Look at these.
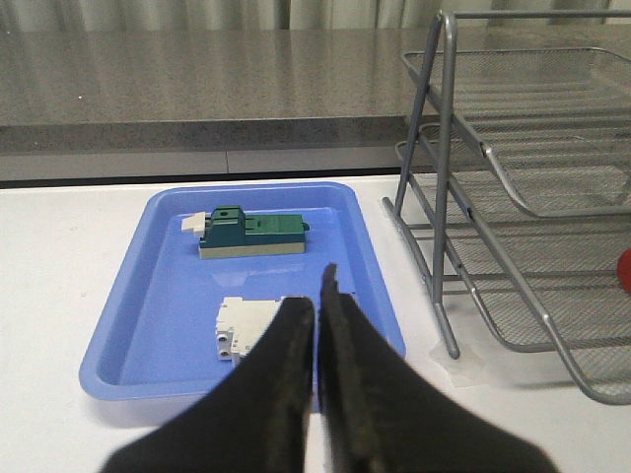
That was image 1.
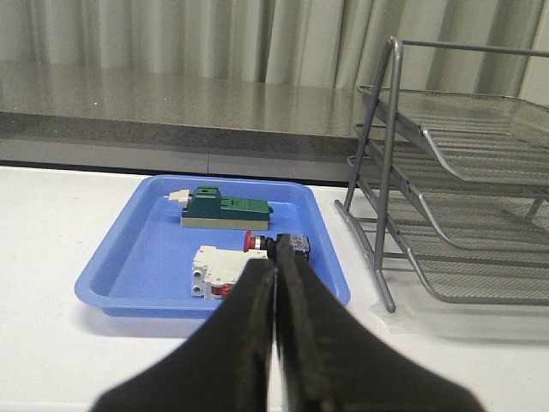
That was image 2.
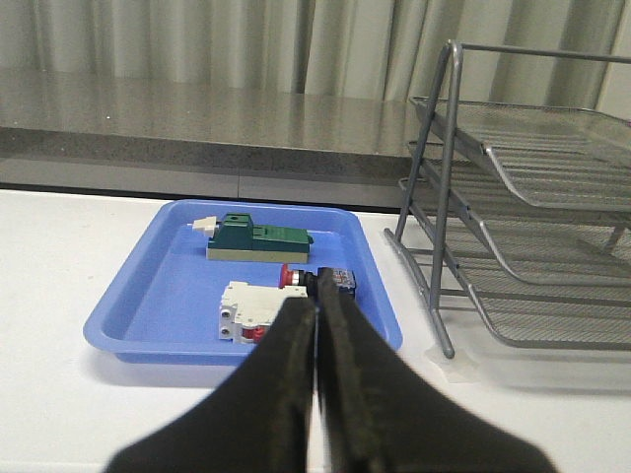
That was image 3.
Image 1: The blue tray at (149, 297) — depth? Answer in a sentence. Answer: The camera depth at the blue tray at (149, 297) is 19.4 inches.
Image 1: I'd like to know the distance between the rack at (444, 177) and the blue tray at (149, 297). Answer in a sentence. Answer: Between the rack at (444, 177) and the blue tray at (149, 297), the distance is 12.3 inches.
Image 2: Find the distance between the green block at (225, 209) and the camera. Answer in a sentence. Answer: The camera is separated from the green block at (225, 209) by 22.3 inches.
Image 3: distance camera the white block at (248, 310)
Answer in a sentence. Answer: The distance between the lens and the white block at (248, 310) is 16.4 inches.
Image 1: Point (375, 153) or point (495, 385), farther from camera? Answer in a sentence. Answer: Ranking point (375, 153) and point (495, 385) by depth, the farther comes out as point (375, 153).
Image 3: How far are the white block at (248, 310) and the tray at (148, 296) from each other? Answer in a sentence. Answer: The actual distance between the white block at (248, 310) and the tray at (148, 296) is close to 5.1 inches.
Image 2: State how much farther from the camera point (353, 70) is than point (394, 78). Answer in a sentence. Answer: Along the optical axis, point (353, 70) is offset behind point (394, 78) by 32.7 inches.
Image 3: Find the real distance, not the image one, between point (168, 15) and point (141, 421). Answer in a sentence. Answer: As the crow flies, point (168, 15) to point (141, 421) is 43.2 inches.
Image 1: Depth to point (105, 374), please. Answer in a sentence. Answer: From the lens, point (105, 374) is about 15.3 inches away.
